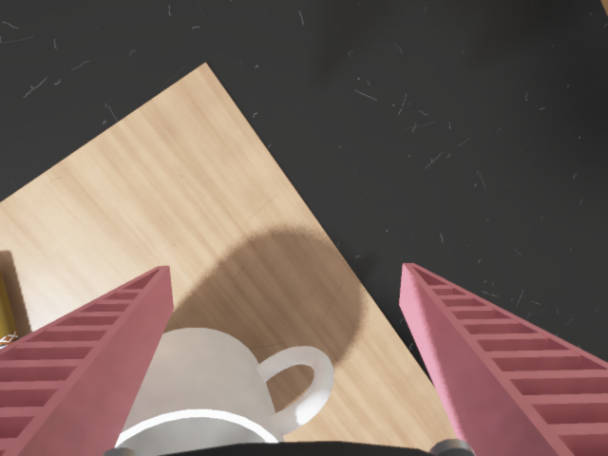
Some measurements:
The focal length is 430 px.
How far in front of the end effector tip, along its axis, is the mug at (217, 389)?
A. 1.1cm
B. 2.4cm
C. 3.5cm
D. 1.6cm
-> C.
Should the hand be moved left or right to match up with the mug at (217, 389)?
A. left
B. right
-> A.
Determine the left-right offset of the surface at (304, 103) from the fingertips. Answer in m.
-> right by 0.011m
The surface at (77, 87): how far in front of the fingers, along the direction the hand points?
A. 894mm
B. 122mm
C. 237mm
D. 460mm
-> B.
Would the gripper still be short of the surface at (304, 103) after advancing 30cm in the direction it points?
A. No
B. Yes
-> A.
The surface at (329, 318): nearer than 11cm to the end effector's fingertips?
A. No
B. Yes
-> A.
